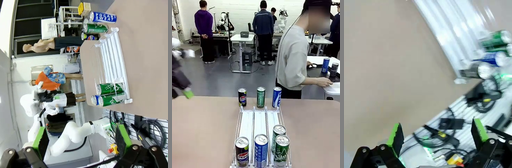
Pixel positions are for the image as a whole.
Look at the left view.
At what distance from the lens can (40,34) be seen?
4.402 meters

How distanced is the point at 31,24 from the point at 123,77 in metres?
4.891

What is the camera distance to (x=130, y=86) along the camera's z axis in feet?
1.880

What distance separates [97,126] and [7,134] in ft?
10.072

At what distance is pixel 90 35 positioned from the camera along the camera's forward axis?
762 mm

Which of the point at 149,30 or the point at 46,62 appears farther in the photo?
the point at 46,62

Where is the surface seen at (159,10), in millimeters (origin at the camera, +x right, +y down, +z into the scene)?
(261, -257, 333)

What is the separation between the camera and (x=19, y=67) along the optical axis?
4.188 meters

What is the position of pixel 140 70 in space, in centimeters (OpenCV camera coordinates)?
(23.6, -5.8, 49.0)

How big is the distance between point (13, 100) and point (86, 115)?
2.692m

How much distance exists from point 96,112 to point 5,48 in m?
3.641

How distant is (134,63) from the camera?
0.521 metres

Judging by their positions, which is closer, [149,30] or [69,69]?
[149,30]

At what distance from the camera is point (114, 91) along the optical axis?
58.8 cm

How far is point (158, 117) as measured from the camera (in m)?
0.413

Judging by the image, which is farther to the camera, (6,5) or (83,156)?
(83,156)

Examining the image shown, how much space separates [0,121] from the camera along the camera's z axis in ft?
8.840

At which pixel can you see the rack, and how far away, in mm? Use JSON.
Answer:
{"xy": [113, 59], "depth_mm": 678}
